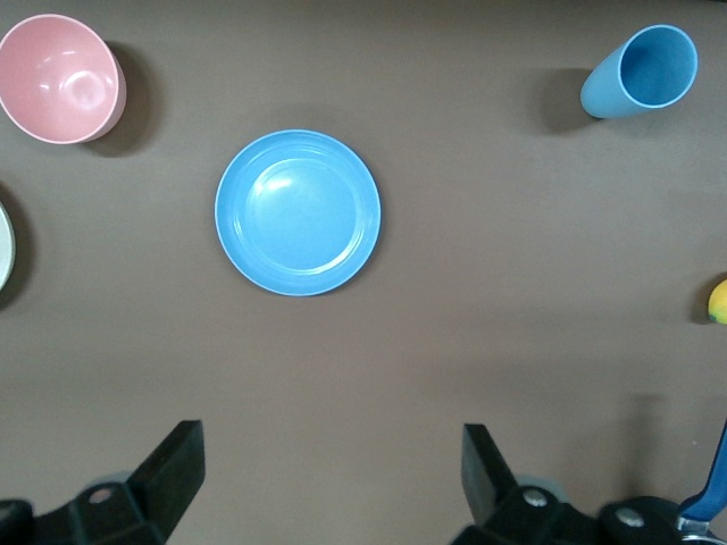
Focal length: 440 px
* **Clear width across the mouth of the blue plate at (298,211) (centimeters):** 18.5
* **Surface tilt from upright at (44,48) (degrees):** 51
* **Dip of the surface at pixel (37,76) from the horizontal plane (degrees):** 41
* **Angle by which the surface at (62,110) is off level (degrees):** 20
